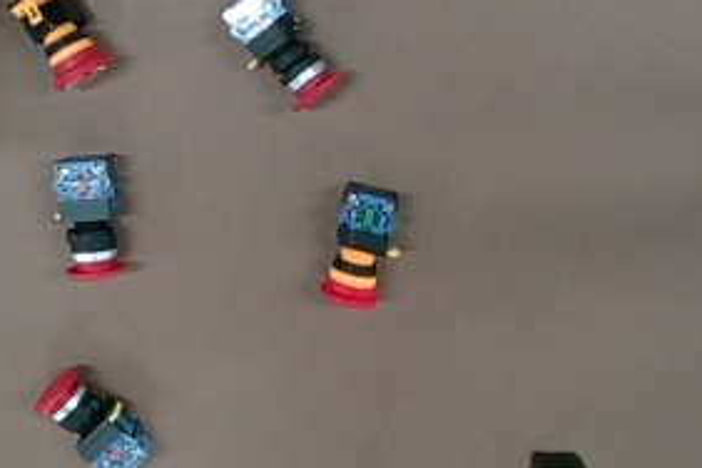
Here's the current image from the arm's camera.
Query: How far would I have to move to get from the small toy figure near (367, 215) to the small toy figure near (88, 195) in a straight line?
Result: Around 17.6 cm.
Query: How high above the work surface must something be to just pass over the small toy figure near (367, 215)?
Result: Its top is 2.9 cm up.
